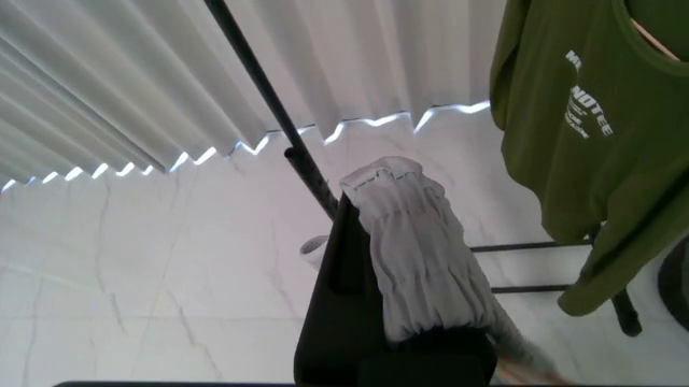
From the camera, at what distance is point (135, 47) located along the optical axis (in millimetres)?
1244

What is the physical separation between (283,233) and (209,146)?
65.6 centimetres

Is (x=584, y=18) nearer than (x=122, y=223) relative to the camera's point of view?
Yes

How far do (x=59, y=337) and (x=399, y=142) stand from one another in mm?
1660

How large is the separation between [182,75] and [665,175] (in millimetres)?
1459

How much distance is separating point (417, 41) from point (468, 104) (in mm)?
397

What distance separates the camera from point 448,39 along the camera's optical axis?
1207 millimetres

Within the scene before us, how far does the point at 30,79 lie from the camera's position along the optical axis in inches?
53.86

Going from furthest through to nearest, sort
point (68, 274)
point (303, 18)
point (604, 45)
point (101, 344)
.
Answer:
point (68, 274) > point (101, 344) > point (303, 18) > point (604, 45)

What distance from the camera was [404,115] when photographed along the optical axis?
1.539 m

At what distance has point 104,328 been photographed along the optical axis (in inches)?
56.19

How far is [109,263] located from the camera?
5.254ft

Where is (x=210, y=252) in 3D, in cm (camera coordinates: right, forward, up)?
(-55.8, 148.3, -24.0)

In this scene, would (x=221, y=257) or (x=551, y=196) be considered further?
(x=221, y=257)

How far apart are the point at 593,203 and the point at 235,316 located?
1177mm

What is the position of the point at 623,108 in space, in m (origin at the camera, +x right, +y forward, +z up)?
(0.353, 0.434, 0.110)

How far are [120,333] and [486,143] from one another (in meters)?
1.644

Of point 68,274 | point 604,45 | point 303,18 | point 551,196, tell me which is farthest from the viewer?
point 68,274

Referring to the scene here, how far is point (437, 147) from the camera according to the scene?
143.7 cm

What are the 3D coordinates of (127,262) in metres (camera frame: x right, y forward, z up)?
(-0.971, 1.576, -0.305)

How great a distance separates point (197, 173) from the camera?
172.1 cm

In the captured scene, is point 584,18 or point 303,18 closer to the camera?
point 584,18

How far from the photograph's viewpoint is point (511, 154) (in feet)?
2.351
